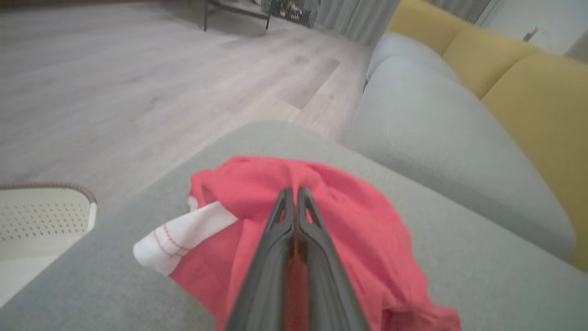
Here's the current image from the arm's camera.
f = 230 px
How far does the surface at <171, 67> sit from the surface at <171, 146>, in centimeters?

58.6 centimeters or so.

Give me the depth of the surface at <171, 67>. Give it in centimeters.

I'd estimate 107.3 centimeters.

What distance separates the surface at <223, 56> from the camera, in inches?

It's roughly 52.5 inches from the lens.

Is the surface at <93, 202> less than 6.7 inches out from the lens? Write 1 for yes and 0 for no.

0

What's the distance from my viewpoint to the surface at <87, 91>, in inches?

It's 31.0 inches away.

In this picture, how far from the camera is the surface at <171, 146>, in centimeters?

I'd estimate 72.9 centimeters.

